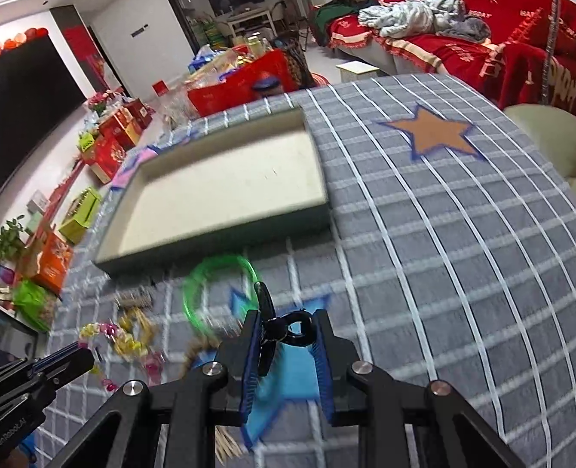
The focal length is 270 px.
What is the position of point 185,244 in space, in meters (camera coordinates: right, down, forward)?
(-0.102, 0.009, 0.251)

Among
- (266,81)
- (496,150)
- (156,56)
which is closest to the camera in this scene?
(496,150)

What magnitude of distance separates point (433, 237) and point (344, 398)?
189 mm

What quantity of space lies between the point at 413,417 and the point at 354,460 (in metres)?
0.115

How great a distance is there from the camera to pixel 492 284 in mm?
165

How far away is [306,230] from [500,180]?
0.228m

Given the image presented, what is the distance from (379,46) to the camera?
4.255 feet

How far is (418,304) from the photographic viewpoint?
0.181 m

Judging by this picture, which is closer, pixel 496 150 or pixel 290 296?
pixel 290 296

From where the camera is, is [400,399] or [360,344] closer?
[400,399]

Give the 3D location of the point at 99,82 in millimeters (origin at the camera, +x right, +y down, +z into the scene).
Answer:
(-2474, -2085, 2422)

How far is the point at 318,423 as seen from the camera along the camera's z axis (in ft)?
0.488

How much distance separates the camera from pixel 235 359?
8.2 centimetres

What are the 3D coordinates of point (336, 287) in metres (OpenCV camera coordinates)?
(0.040, 0.044, 0.213)

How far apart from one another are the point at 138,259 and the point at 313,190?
21.4 cm

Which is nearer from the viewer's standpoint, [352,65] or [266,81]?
[266,81]

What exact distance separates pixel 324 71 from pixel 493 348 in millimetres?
2585

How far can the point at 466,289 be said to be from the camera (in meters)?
0.172

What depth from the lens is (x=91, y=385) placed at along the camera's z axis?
8.61 inches

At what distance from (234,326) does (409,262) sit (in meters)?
0.161

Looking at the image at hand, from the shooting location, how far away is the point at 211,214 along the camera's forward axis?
321 millimetres

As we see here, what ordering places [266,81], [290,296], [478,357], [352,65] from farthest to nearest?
[352,65], [266,81], [290,296], [478,357]

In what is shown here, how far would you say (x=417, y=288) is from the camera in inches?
7.42
